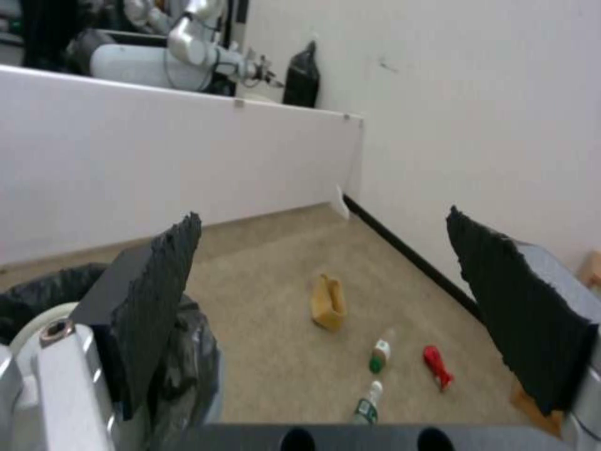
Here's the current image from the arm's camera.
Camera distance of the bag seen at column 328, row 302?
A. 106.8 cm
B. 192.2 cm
A
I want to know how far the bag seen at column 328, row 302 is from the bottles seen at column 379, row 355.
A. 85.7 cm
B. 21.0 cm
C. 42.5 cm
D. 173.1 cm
B
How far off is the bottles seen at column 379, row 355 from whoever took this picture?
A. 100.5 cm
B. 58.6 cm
A
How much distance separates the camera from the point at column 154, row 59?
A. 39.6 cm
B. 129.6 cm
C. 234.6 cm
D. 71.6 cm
B
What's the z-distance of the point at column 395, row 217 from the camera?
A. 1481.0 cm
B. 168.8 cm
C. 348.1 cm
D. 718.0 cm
B
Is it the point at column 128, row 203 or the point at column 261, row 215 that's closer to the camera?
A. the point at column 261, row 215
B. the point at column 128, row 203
B
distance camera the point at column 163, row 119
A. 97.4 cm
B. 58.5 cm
A
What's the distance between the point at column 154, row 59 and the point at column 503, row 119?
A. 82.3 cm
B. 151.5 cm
B
